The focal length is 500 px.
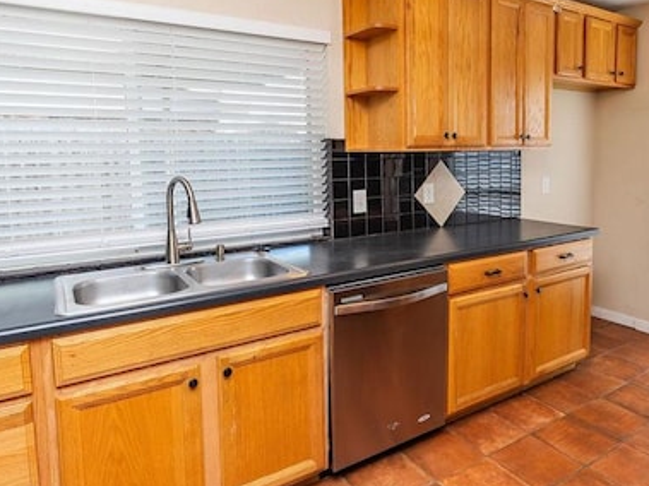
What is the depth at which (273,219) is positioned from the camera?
8.34ft

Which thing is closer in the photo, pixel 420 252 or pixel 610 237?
pixel 420 252

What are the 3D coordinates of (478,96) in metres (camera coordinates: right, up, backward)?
(0.83, 0.79, -2.55)

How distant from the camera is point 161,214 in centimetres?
228

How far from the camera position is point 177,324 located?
173cm

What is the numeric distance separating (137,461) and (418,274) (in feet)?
3.97

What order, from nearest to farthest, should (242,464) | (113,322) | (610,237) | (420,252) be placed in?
(113,322)
(242,464)
(420,252)
(610,237)

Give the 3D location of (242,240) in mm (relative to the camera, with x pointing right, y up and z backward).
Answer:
(-377, 21, -2464)

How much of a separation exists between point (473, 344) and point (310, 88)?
1521 mm

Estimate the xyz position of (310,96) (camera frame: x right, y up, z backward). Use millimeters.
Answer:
(-60, 754, -2533)

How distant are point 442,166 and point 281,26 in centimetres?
124

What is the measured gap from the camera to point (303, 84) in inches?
98.7

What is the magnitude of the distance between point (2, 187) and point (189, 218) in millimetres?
649

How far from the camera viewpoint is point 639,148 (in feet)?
11.0

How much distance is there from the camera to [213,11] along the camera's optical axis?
222 cm

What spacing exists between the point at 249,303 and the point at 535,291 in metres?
1.56

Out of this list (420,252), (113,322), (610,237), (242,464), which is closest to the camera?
(113,322)

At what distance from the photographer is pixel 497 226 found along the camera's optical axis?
3018 millimetres

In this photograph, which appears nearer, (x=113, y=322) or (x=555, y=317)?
(x=113, y=322)

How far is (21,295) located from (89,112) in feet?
2.42

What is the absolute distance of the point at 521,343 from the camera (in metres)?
2.57

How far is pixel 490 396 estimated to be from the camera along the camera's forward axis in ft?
8.28
